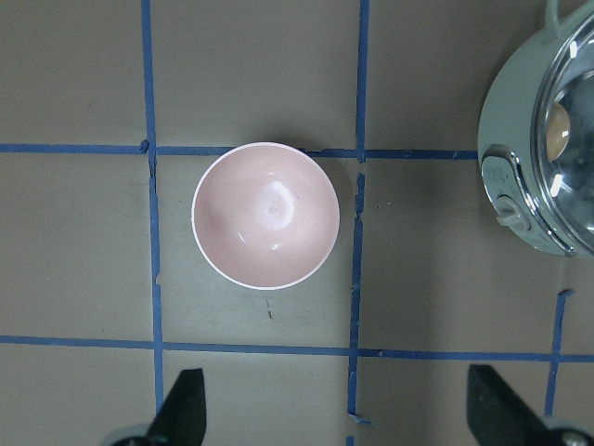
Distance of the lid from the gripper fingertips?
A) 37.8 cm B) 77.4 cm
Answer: A) 37.8 cm
